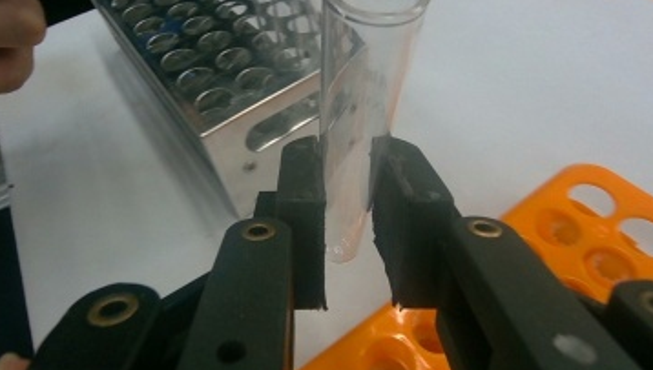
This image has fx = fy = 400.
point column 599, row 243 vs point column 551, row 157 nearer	point column 599, row 243
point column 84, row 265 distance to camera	23 centimeters
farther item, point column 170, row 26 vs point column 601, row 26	point column 601, row 26
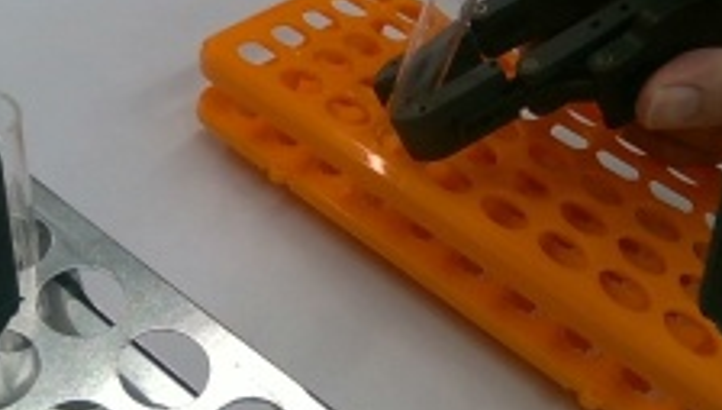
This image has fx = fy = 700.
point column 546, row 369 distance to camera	25 centimeters
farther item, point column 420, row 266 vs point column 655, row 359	point column 420, row 266
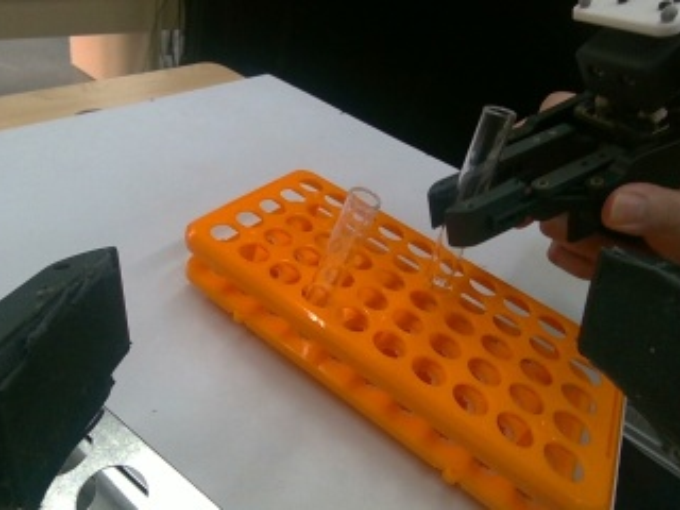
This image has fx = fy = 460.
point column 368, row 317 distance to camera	24 centimeters
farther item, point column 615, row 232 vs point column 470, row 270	point column 470, row 270
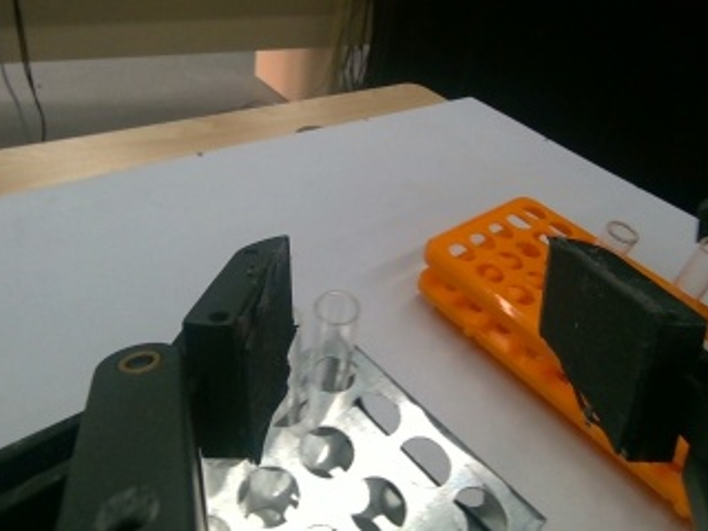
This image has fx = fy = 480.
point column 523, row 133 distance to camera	59 centimeters
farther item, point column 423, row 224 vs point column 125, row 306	point column 423, row 224
